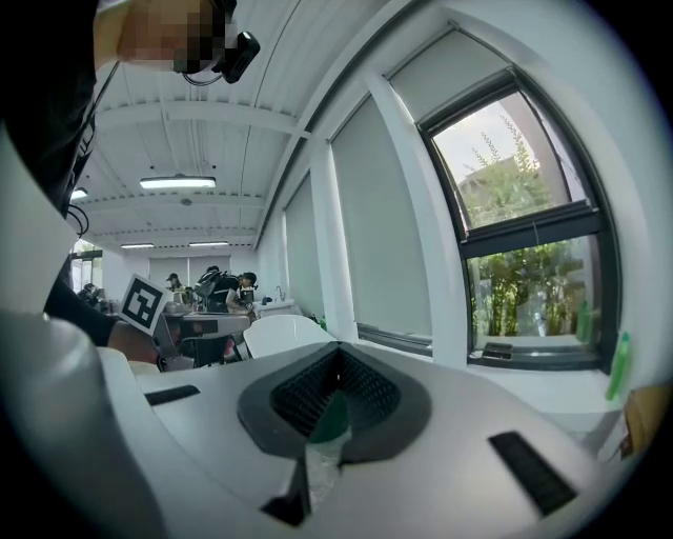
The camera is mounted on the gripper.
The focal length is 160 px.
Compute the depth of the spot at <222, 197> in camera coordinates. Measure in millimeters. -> 2466 millimeters
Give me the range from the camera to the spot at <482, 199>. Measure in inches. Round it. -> 25 inches
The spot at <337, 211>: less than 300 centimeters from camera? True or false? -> true
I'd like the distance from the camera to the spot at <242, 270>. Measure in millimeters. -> 4207 millimeters
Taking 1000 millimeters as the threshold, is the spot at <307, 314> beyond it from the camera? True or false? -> true
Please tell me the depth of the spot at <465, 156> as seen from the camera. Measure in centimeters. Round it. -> 65 centimeters
